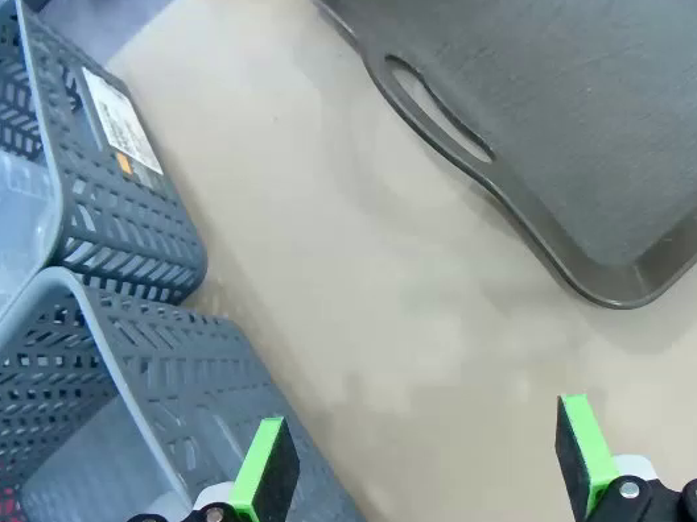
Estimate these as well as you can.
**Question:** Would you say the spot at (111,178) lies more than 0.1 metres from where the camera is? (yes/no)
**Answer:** Yes

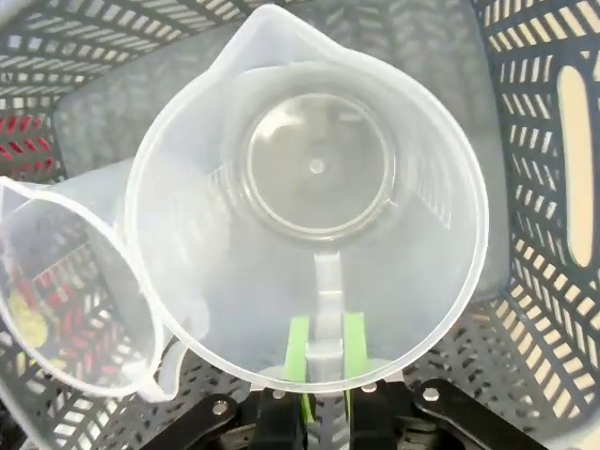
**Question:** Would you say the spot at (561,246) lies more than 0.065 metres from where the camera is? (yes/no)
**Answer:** Yes

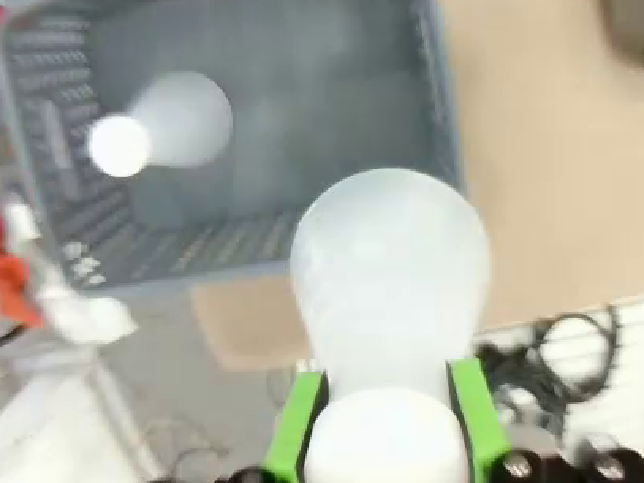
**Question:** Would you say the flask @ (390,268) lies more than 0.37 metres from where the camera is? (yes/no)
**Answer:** No

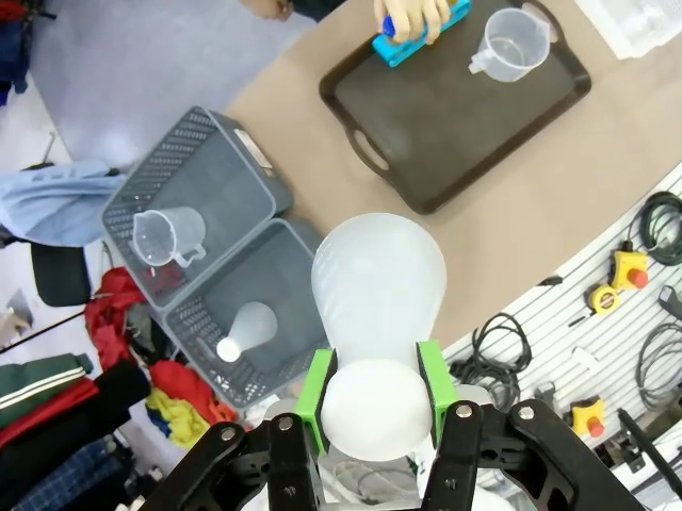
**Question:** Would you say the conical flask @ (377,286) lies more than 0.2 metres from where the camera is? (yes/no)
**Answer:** No

